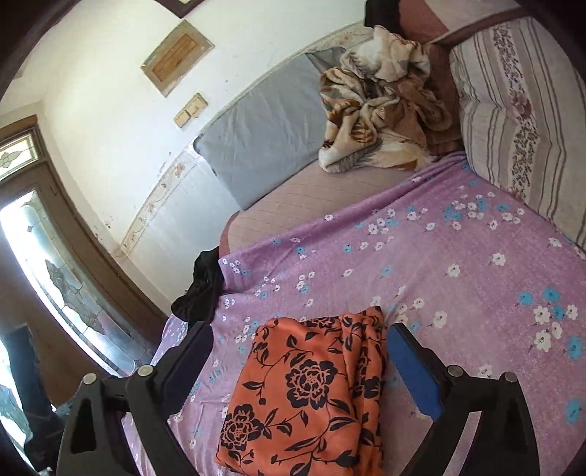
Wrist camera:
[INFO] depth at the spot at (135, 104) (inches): 27.4
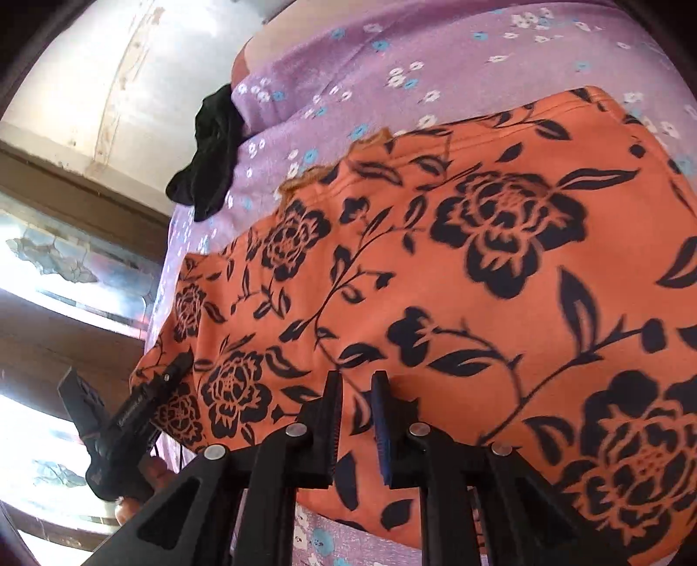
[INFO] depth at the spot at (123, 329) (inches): 31.2
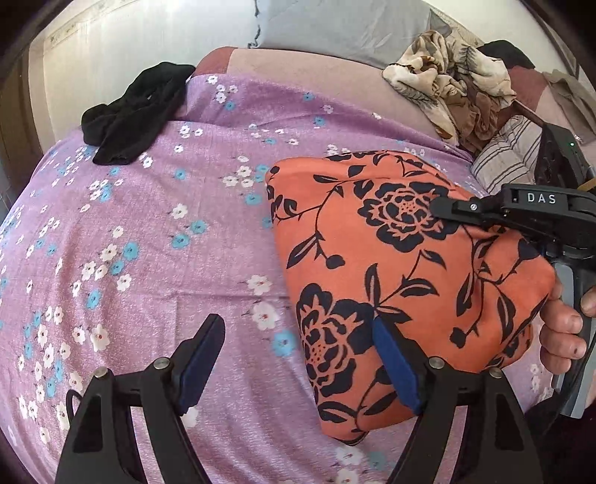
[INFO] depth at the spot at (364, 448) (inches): 4.8
